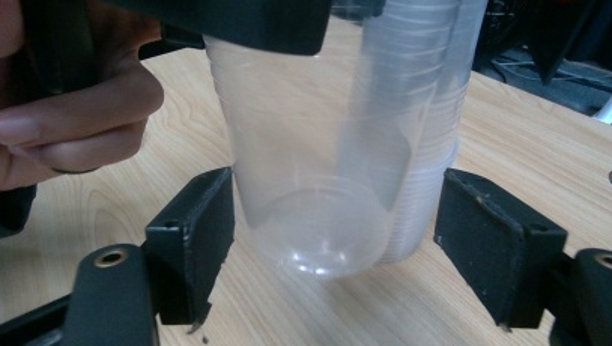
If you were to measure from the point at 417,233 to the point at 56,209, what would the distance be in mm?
294

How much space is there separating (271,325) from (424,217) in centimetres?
11.9

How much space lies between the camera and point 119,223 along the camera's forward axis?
26.5cm

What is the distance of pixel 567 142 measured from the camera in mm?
338

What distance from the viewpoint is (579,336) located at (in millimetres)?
61

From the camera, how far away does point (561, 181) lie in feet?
0.97

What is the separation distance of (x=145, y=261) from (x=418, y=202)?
0.16 m

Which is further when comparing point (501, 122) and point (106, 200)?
point (501, 122)

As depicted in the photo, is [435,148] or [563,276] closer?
[563,276]

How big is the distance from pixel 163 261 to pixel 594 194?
354 millimetres

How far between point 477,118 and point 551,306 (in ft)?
1.14

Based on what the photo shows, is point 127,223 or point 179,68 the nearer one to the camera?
point 127,223

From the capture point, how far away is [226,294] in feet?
0.72

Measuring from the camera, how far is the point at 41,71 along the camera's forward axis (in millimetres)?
118

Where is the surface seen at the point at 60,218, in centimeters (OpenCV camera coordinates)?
(-20.5, 3.8, 26.9)

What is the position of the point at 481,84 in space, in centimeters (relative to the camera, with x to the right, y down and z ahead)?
(23.0, -11.5, 42.8)

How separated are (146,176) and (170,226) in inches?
10.45

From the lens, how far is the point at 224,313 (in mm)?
211

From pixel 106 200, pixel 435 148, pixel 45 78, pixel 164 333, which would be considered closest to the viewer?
pixel 45 78

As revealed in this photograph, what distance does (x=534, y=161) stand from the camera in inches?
12.47

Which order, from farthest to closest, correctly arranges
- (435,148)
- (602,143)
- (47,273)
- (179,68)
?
1. (179,68)
2. (602,143)
3. (47,273)
4. (435,148)

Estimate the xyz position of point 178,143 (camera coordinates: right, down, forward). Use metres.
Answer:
(-0.134, -0.031, 0.342)

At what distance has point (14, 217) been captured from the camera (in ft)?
0.59
